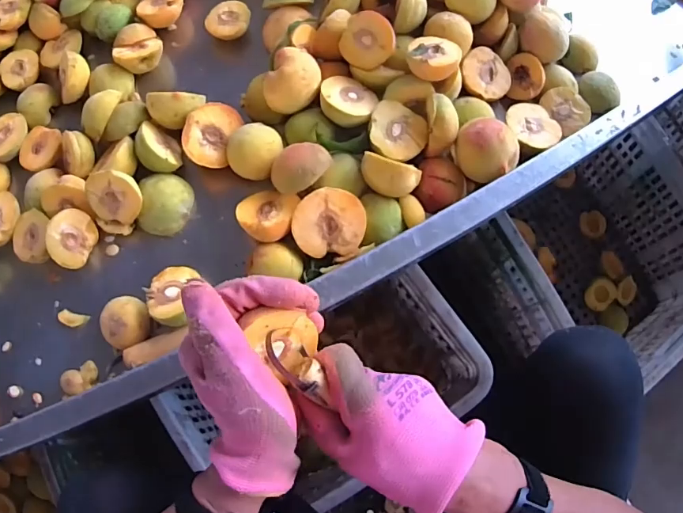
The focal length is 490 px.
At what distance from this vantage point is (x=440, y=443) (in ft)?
0.95

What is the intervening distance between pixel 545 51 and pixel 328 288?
358mm

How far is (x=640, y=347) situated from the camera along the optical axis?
0.67 meters

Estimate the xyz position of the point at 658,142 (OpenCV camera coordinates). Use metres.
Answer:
(0.511, -0.164, 0.647)

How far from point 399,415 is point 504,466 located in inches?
3.47

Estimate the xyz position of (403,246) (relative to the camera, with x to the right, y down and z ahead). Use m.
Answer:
(0.053, -0.008, 0.414)

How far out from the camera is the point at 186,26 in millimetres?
558

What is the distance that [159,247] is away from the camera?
0.46 metres

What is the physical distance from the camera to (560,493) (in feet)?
1.02

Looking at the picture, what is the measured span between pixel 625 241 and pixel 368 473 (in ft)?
2.53

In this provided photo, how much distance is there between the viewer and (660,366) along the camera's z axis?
0.55m

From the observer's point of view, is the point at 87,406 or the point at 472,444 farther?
the point at 87,406

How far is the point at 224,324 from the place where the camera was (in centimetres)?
28.4

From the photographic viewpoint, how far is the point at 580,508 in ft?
0.99

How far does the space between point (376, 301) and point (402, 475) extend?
0.53 metres

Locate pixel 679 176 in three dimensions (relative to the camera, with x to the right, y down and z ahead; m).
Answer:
(0.537, -0.107, 0.631)

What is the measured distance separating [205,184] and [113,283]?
14.8 centimetres

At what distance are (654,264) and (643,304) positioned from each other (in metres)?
0.09

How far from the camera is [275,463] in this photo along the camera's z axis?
287mm
